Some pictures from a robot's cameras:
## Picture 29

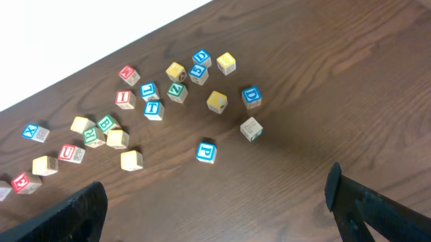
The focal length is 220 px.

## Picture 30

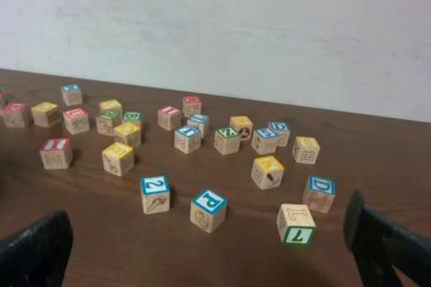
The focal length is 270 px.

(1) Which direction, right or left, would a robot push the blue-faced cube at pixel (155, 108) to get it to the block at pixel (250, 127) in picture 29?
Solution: right
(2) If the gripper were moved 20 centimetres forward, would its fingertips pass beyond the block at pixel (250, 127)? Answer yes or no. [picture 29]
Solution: No.
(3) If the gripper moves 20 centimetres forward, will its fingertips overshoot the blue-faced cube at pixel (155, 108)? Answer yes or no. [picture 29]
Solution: No.
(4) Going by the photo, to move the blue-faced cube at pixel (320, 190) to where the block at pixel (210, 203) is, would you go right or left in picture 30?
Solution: left
